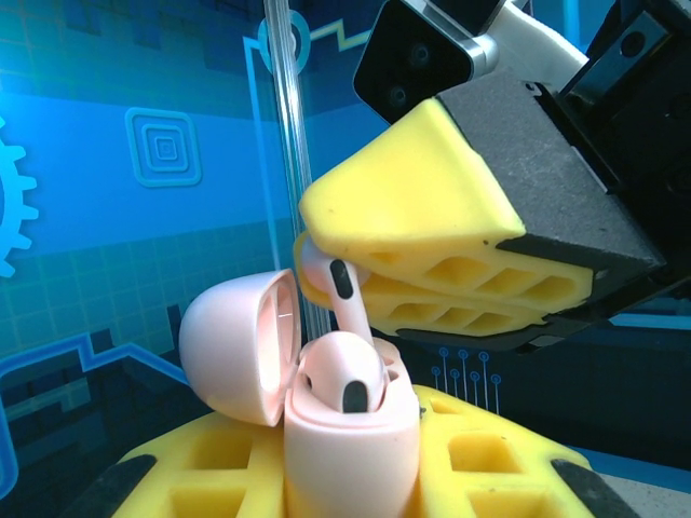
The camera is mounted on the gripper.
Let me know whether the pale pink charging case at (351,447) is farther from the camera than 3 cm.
Yes
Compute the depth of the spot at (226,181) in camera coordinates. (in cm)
About 73.8 cm
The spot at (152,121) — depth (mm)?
About 628 mm
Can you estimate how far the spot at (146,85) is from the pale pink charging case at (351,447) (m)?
About 0.699 m
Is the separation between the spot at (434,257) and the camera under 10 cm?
Yes
